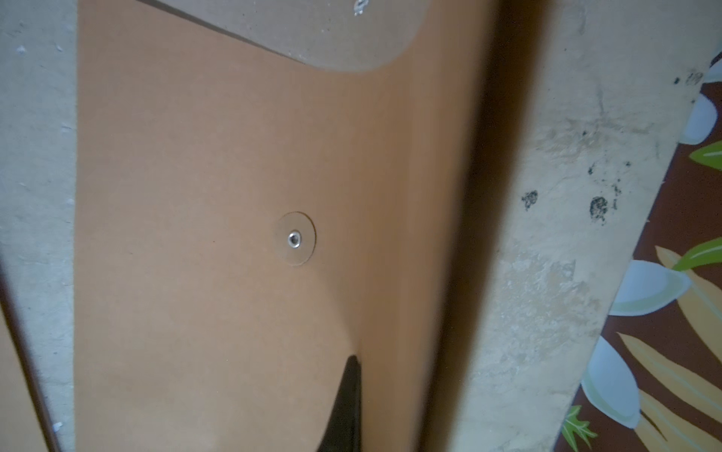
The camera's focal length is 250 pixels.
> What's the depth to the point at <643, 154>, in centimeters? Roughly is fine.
around 18 centimeters
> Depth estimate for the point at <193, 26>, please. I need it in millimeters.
around 122 millimeters
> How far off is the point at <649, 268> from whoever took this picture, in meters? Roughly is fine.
around 0.25 meters
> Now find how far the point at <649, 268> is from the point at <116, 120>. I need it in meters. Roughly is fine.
around 0.43 meters
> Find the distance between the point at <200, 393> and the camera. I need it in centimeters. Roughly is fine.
around 17 centimeters
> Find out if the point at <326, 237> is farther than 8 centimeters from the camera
yes
